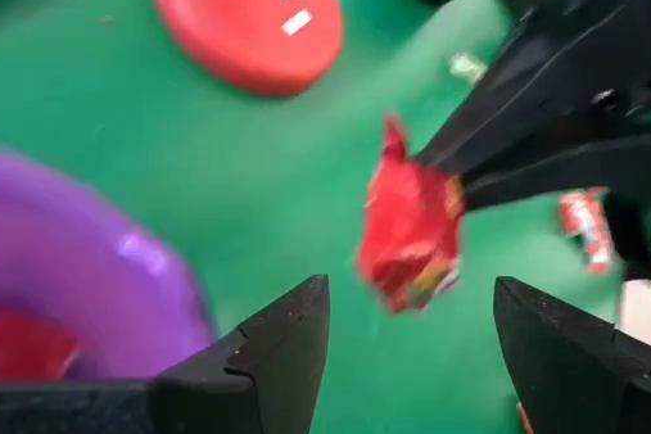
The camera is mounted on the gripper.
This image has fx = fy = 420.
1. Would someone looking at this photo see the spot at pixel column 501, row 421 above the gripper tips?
no
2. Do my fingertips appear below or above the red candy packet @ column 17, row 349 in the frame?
above
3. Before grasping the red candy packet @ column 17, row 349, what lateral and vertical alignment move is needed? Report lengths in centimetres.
16 cm left; 6 cm down
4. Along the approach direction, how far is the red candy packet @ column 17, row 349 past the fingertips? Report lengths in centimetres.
roughly 5 cm
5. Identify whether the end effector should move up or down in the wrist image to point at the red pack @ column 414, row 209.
up
